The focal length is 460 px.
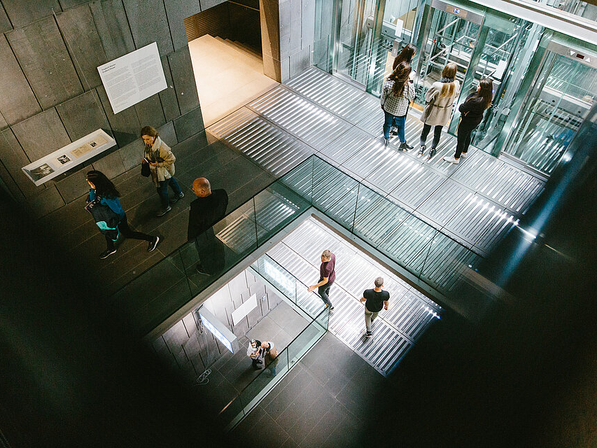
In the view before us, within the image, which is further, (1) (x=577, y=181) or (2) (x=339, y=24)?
(2) (x=339, y=24)

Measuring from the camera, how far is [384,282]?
7.71 meters

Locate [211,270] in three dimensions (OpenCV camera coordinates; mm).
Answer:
(-1231, 660, 6554)

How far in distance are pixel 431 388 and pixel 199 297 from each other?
5.63 metres

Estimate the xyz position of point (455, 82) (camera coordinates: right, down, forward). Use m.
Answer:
(2.48, -2.23, 7.26)

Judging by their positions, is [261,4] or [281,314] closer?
[261,4]

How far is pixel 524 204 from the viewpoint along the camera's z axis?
22.7 feet

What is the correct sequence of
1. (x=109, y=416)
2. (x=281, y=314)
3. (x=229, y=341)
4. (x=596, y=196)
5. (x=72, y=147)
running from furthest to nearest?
(x=281, y=314) → (x=229, y=341) → (x=72, y=147) → (x=109, y=416) → (x=596, y=196)

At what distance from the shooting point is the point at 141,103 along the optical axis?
6.94m

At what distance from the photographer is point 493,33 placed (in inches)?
272

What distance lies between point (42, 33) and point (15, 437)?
6.16 metres

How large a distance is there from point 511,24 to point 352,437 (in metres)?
6.13

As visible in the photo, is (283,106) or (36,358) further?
(283,106)

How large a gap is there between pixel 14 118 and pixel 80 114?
817mm

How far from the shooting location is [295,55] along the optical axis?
29.7 feet

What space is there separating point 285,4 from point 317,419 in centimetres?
682

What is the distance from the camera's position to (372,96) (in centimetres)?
898

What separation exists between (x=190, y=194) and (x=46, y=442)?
6897 millimetres

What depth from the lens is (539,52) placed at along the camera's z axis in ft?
20.7

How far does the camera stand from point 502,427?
0.52 meters

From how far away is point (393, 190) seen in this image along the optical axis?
24.0ft

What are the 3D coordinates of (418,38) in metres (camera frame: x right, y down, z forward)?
(1.98, -3.06, 7.58)

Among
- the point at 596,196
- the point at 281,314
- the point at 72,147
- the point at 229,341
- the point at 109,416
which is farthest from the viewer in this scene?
the point at 281,314
